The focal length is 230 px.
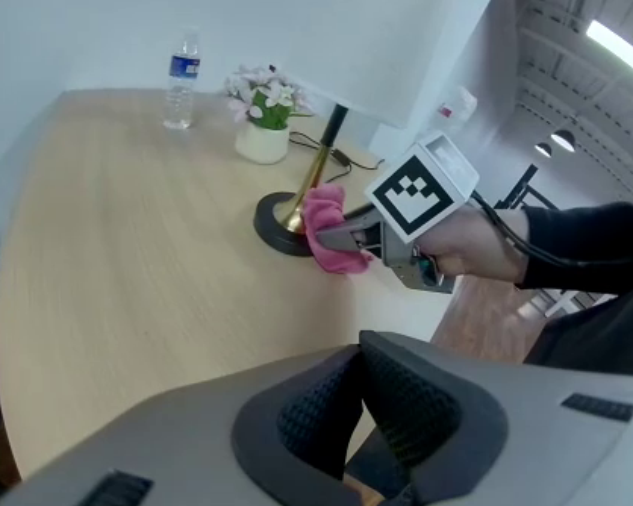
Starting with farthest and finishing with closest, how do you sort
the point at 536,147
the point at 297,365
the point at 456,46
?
the point at 536,147 > the point at 456,46 > the point at 297,365

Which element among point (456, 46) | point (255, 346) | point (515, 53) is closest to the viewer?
point (255, 346)

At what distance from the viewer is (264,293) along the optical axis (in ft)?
0.877

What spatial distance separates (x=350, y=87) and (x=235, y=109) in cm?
31.5

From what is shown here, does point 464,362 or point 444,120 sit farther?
point 444,120

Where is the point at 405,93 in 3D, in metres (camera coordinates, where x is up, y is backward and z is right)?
(0.149, -0.170, 0.079)

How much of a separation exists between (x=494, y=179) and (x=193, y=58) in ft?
18.170

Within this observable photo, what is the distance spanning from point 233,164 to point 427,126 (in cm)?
173.5

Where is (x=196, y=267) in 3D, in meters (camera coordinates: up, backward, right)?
(-0.019, -0.259, -0.140)

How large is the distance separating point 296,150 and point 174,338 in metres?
0.536

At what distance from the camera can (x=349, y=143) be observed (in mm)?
826

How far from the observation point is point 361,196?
529 millimetres

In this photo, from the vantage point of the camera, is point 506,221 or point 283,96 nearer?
point 506,221

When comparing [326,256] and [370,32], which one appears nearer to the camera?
[370,32]

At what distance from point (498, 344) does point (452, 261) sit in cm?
187.0

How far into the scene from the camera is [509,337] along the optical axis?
1.475 m

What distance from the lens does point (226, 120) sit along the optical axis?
1.913ft

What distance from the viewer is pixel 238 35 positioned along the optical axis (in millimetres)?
601

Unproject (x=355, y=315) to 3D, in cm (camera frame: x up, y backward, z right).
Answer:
(-8.0, -28.4, 4.7)

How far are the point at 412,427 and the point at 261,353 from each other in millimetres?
173

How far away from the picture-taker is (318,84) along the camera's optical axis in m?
0.167

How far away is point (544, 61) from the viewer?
5.850ft

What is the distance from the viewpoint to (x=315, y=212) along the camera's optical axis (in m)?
0.289
